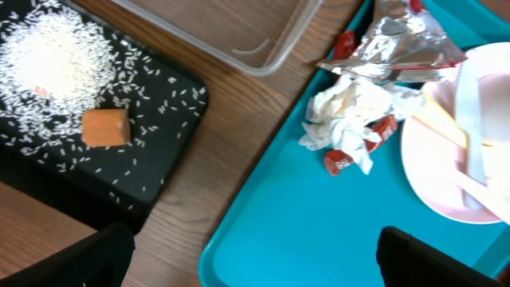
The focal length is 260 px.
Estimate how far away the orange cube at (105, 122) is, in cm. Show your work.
Physical size ≈ 3.7 cm
Opposite edges: (105, 109), (105, 146)
Size in pixels = 146 − 109 = 37 px
Depth = focal length × physical size ÷ size in pixels = 260 × 3.7 ÷ 37 = 26.0 cm
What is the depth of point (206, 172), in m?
0.292
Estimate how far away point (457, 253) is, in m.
0.305
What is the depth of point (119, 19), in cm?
26.4
